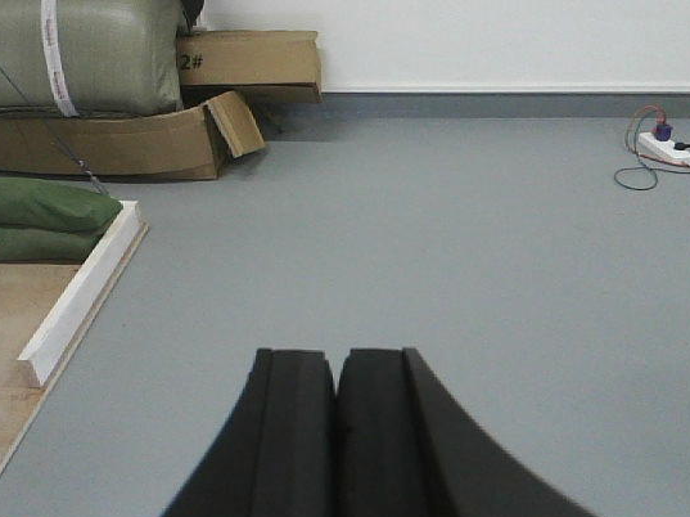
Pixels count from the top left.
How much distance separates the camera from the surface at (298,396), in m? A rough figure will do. 0.12 meters.
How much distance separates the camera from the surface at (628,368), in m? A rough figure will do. 1.39 meters.
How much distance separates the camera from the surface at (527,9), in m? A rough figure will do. 2.29 meters.
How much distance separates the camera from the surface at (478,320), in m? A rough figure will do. 1.52 meters.
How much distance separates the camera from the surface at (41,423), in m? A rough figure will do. 1.28 meters.
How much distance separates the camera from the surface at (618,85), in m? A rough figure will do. 2.44 meters.
